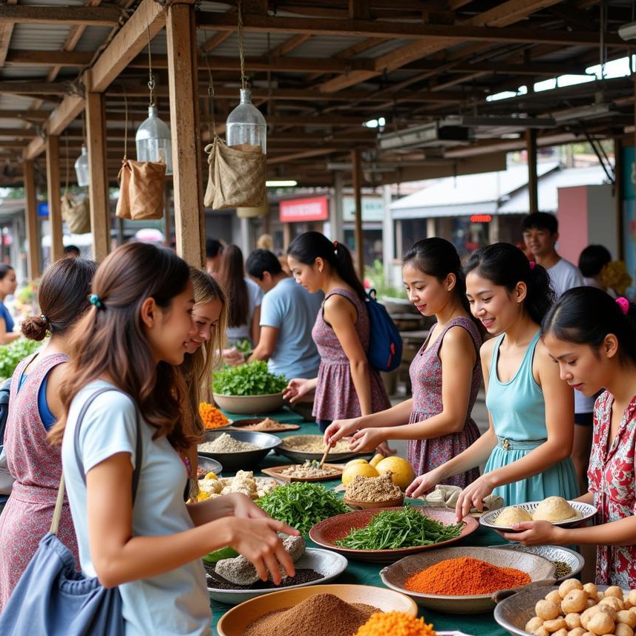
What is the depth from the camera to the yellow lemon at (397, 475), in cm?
348.0
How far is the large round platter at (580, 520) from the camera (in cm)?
277.0
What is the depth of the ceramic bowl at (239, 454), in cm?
421.5
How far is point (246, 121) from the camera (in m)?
4.758
